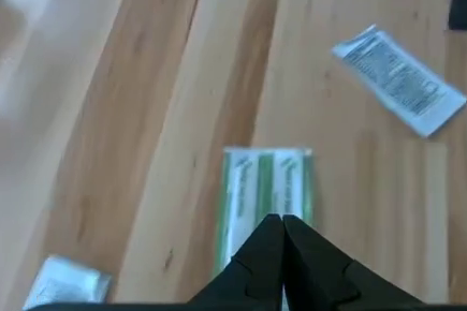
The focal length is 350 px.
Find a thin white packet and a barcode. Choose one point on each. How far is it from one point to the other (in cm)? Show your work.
Thin white packet: at (412, 91), depth ≈ 16.7 cm
Barcode: at (376, 59), depth ≈ 17.4 cm
Gap across the image ≈ 2.3 cm
Depth gap = 17.4 − 16.7 = 0.7 cm
Distance = √(gap across the image² + depth gap²) = √(2.3² + 0.7²) = 2.4 cm
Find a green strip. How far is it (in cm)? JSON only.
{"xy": [223, 196], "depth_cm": 15.4}
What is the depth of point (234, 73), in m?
0.176
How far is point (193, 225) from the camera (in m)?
0.151
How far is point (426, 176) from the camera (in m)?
0.153
